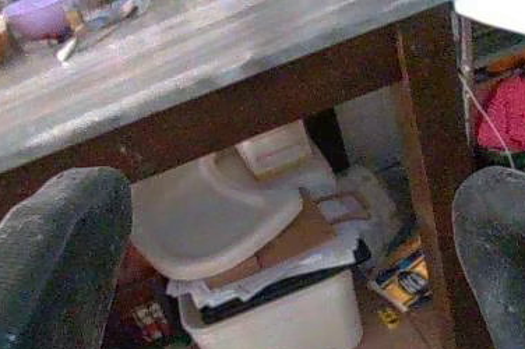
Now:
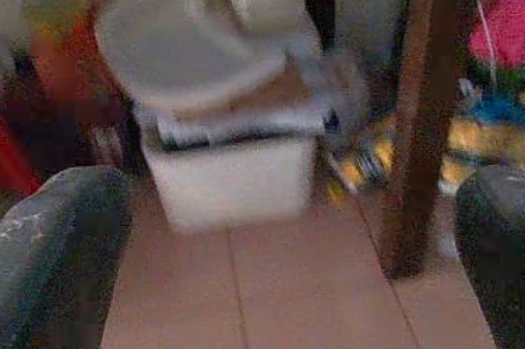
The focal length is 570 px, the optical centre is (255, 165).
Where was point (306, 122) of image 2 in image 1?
[335, 256]
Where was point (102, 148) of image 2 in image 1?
[148, 325]
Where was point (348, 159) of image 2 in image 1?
[391, 281]
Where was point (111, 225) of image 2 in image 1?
on the gripper
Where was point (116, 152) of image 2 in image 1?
[162, 325]
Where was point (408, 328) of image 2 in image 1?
out of view
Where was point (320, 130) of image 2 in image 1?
[351, 261]
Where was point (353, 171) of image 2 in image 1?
[399, 291]
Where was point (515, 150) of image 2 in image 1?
out of view
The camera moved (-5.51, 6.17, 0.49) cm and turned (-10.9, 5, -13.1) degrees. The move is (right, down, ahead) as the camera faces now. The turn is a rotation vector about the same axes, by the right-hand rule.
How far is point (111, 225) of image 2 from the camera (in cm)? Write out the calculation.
In image 1: it moves with the camera, so can't triangulate
Estimated depth ≈ 9.0 cm
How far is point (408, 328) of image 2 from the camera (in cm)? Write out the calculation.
In image 1: out of view, so can't triangulate
Estimated depth ≈ 92.6 cm
